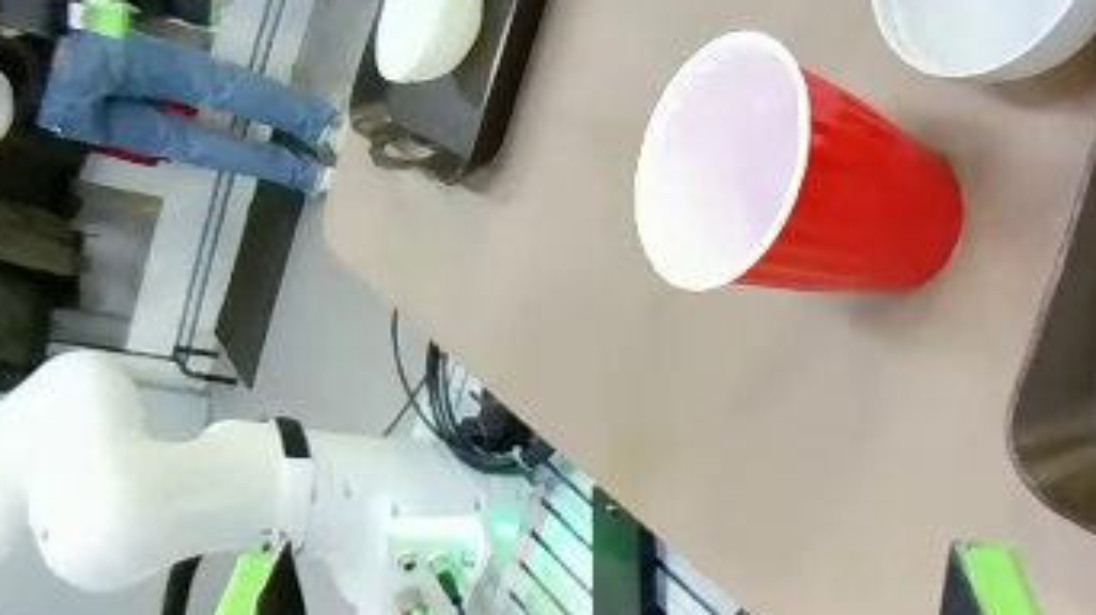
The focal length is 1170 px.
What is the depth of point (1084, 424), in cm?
38.6
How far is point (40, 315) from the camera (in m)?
3.96
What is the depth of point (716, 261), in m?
0.43
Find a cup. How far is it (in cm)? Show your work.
Position in the image: (754, 113)
Edge pixels: (639, 161), (943, 161)
Apparent size = 943 - 639 = 304 px
True size: about 12.4 cm
Distance = focal length * true size / apparent size = 1170 * 12.4 / 304 = 47.7 cm
